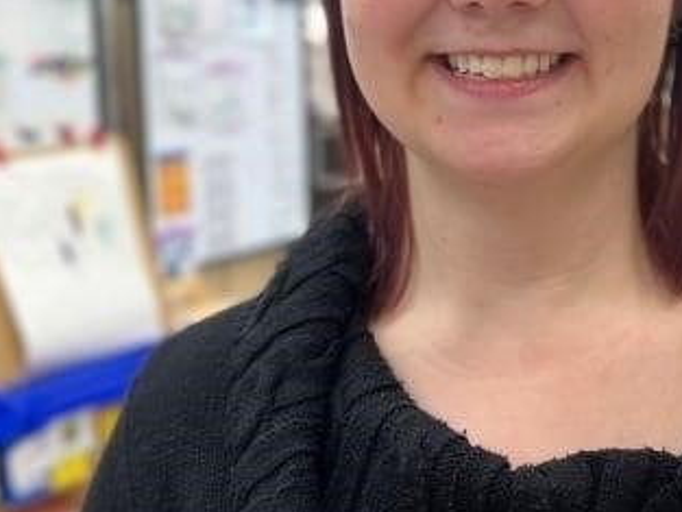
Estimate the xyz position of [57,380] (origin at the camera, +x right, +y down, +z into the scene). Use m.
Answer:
(-0.67, 0.30, 3.22)

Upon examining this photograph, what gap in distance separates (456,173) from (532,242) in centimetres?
9

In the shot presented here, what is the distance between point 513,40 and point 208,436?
1.23 feet

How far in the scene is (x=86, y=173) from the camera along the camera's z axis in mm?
3334

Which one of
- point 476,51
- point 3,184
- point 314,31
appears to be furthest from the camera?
point 314,31

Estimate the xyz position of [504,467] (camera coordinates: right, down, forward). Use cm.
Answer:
(11, 14, 82)

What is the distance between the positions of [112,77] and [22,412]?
2.36 m

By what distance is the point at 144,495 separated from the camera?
962 millimetres

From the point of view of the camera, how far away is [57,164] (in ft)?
10.8

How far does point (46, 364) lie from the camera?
324 cm

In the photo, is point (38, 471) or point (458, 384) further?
point (38, 471)

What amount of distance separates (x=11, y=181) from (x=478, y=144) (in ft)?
8.39

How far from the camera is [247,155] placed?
18.1 feet

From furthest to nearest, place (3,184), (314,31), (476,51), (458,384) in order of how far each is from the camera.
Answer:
1. (314,31)
2. (3,184)
3. (458,384)
4. (476,51)

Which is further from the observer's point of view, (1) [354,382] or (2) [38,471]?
(2) [38,471]

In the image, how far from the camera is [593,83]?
0.78 meters

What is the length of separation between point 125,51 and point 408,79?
4.68m

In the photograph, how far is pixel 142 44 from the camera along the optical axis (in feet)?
16.5

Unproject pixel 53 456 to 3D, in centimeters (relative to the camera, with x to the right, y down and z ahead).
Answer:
(-69, 48, 326)

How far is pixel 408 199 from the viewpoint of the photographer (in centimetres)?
103

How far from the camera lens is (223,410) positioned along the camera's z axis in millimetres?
949

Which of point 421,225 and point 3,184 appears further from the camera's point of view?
point 3,184

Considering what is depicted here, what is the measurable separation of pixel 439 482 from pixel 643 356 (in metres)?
0.18
